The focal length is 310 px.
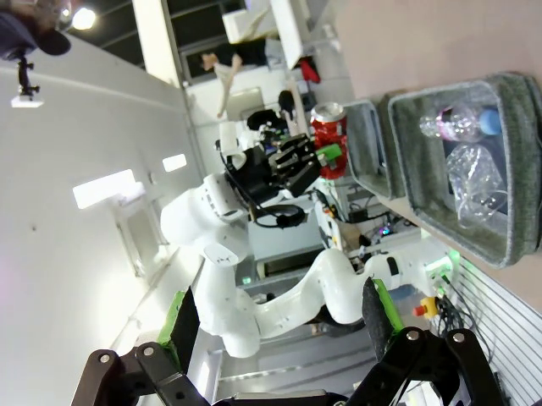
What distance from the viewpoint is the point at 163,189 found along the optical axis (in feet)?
12.478

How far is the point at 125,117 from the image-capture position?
10.365ft

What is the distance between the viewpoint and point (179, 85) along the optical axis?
5205 mm

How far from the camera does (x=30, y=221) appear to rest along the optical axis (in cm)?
150.4

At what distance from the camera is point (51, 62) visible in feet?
6.181

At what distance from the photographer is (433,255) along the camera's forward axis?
0.812 meters

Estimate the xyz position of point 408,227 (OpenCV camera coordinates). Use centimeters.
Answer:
(120.2, 14.3, 250.3)

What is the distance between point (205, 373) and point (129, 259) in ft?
5.362

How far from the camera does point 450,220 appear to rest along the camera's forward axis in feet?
1.528

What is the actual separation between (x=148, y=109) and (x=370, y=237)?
3254 mm

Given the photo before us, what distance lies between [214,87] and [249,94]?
0.666m

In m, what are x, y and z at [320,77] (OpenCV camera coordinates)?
(0.739, -1.924, 4.173)

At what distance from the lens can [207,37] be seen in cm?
502.9

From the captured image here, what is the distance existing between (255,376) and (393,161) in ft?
11.256

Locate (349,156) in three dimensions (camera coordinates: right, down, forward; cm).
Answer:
(23.1, -15.7, 86.9)

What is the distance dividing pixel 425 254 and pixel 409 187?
15.38 inches

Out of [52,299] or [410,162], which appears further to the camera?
[52,299]

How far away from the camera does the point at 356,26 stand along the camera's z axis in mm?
690

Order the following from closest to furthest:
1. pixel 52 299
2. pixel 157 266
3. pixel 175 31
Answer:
pixel 52 299 < pixel 157 266 < pixel 175 31

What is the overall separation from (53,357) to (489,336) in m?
2.045

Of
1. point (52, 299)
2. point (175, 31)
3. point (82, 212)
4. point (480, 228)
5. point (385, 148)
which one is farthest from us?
point (175, 31)

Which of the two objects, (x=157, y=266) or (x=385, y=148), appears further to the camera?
(x=157, y=266)
